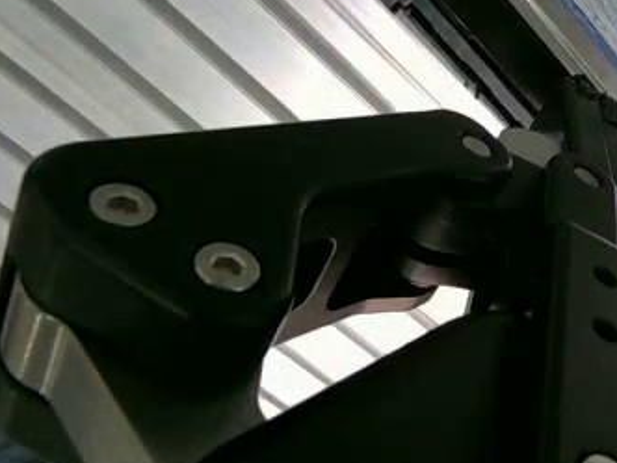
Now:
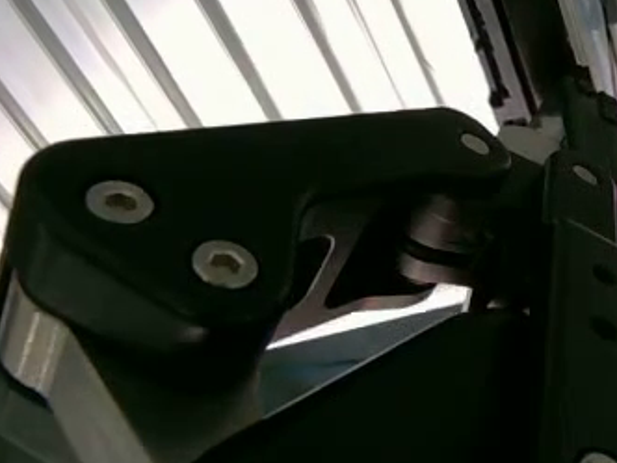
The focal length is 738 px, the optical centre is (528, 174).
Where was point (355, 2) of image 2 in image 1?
[410, 74]
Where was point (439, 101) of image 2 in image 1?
hidden
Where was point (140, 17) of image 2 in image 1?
hidden
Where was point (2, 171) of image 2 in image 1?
hidden
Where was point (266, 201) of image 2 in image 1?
on the gripper
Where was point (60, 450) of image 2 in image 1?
on the gripper
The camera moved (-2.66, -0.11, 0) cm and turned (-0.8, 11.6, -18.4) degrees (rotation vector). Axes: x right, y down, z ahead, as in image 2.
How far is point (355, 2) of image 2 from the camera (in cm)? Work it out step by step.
Same point in image 1: (410, 74)
Lens distortion: small
With the camera's turn undone = (410, 74) rotated by (0.8, -11.6, 18.4) degrees = (294, 0)
Shift in x = 294 - 355 = -61 px
Pixels from centre = 294 - 528 = -234 px
Depth = (focal length * move right - pixels from centre * move ahead) / shift = (738 * (-2.66) - (-234) * 0) / (-61) = (-1963.08 - 0) / (-61) = -1963.08 / (-61) = 32.2 cm
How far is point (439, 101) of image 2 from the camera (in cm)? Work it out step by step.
Same point in image 1: hidden, so can't triangulate
Depth by eye ≈ 34.1 cm
